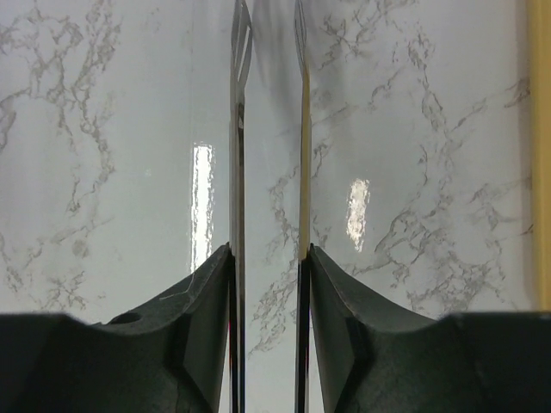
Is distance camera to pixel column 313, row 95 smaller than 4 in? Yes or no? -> no
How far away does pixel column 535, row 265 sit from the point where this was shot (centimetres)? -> 20.6 cm
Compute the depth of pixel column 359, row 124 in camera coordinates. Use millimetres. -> 203 mm
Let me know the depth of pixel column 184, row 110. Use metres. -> 0.213 m
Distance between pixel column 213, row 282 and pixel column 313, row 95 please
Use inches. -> 5.6 in
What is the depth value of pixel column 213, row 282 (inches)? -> 4.0 in
